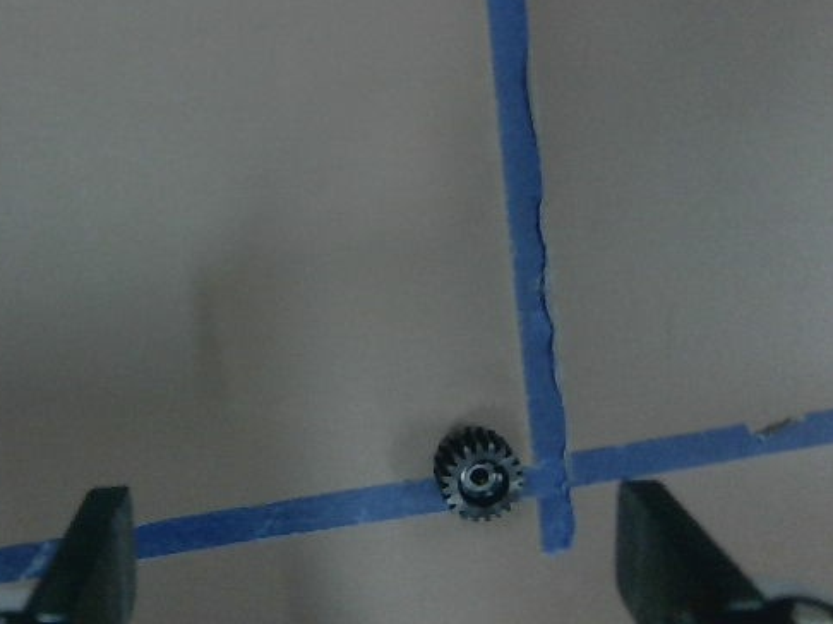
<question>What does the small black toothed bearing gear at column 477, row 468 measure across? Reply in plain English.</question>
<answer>The width across the small black toothed bearing gear at column 477, row 468 works out to 2 cm.</answer>
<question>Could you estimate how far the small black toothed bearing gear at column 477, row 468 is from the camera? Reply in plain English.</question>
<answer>The depth of the small black toothed bearing gear at column 477, row 468 is 21 cm.</answer>
